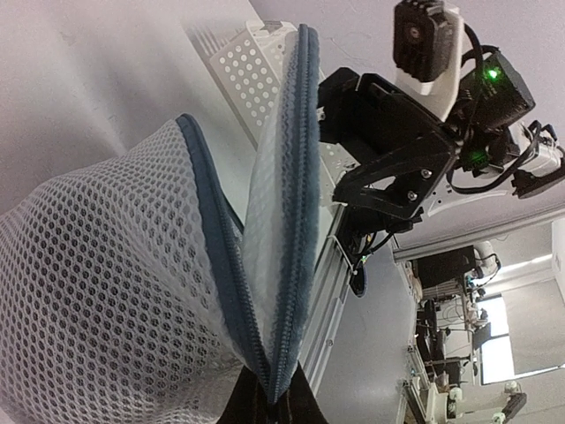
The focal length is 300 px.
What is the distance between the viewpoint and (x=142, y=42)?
0.300 metres

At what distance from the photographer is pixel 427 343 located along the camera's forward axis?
2.718m

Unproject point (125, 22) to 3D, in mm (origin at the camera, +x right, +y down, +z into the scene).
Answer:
(-178, -220, 283)

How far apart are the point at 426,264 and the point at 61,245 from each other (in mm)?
2102

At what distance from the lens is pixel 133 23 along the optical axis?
29.2 centimetres

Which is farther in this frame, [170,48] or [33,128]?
[170,48]

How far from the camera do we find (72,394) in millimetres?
116

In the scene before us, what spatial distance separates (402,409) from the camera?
643mm

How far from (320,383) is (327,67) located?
24.91 inches

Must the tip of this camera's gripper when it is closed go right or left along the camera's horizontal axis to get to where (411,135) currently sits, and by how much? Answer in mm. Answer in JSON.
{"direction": "right", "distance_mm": 98}

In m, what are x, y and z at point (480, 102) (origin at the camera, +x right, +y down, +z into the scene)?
(0.169, -0.086, 0.199)

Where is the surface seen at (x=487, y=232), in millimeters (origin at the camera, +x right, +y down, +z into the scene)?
(579, 69, 681)

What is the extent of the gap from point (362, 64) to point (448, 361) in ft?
10.781

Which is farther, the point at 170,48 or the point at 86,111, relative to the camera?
the point at 170,48

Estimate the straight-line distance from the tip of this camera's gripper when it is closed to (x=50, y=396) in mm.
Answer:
132

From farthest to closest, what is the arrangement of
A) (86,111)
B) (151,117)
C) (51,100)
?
(151,117), (86,111), (51,100)

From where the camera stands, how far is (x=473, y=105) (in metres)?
0.204

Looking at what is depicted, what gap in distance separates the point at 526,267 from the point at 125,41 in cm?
523.1

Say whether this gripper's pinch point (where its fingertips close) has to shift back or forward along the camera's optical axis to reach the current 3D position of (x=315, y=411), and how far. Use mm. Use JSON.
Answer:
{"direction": "back", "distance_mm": 34}

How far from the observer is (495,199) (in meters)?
0.638

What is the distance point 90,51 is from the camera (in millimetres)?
239

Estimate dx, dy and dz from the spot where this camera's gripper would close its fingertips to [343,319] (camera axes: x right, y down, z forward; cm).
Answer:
(12.1, 14.2, 40.0)

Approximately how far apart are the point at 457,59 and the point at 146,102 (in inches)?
11.37

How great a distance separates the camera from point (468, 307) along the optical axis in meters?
2.497

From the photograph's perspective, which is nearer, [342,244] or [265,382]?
[265,382]

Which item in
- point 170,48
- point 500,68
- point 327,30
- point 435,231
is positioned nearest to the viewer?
point 500,68

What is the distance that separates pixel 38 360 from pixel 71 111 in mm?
202
